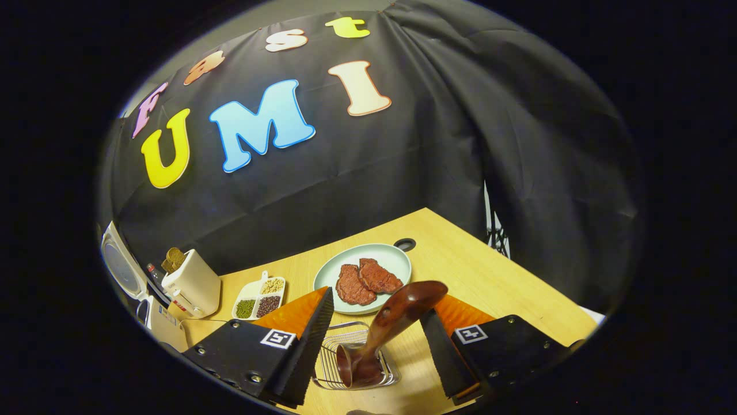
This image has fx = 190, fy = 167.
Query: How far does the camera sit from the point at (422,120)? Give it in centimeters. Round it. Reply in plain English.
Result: The distance from the camera to the point at (422,120) is 57 cm.
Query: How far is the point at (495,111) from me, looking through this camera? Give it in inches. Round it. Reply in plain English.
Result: The camera sees the point at (495,111) at a depth of 17 in.
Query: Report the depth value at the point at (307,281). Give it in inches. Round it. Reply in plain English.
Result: The distance between the lens and the point at (307,281) is 15 in.
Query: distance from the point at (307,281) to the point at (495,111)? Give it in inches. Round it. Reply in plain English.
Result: From the point at (307,281) to the point at (495,111) it is 31 in.
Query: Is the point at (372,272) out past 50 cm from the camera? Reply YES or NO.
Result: NO.
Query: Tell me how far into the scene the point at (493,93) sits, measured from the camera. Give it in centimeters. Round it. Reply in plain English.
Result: The range from the camera to the point at (493,93) is 40 cm.
